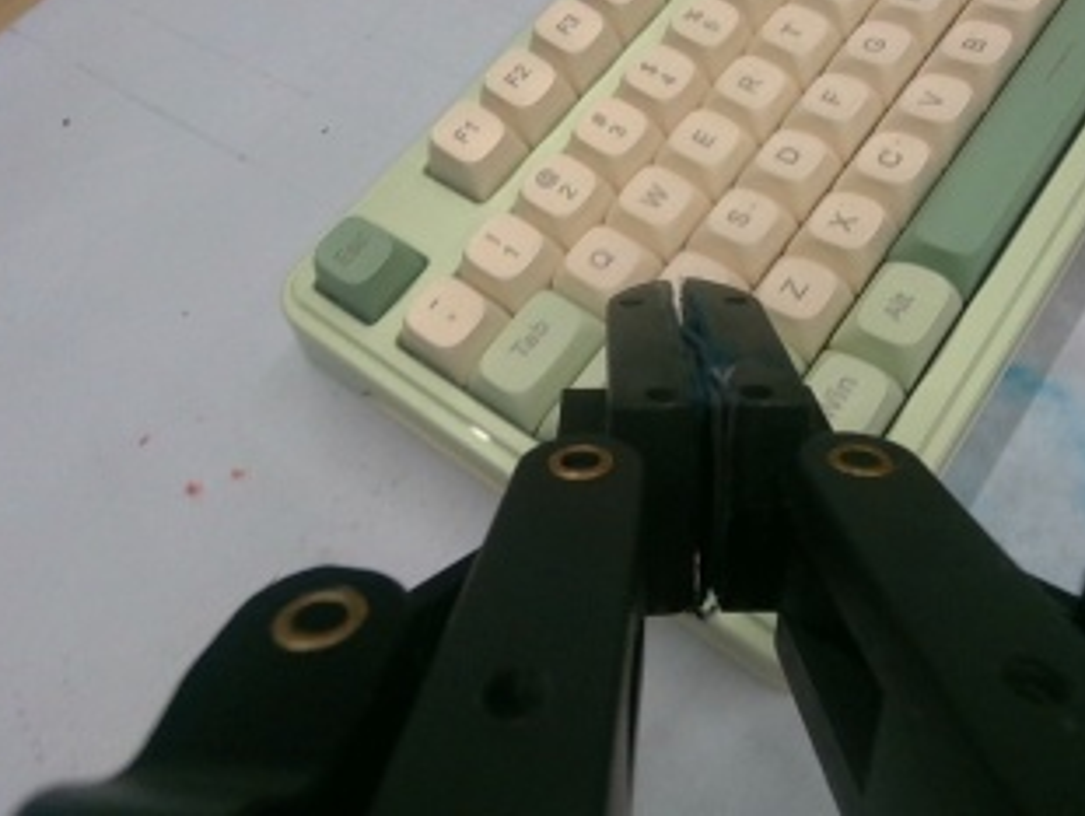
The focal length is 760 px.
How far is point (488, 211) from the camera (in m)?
0.174
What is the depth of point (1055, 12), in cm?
17.7
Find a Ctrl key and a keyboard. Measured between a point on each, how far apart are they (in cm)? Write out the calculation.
Ctrl key: pixel (365, 264), depth ≈ 16.1 cm
Keyboard: pixel (841, 141), depth ≈ 16.5 cm
Difference in the image plane ≈ 10.6 cm
Depth difference = 16.5 - 16.1 = 0.4 cm
Straight-line distance = √(difference in the image plane² + depth difference²) = √(10.6² + 0.4²) = 10.6 cm
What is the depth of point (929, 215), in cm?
15.3
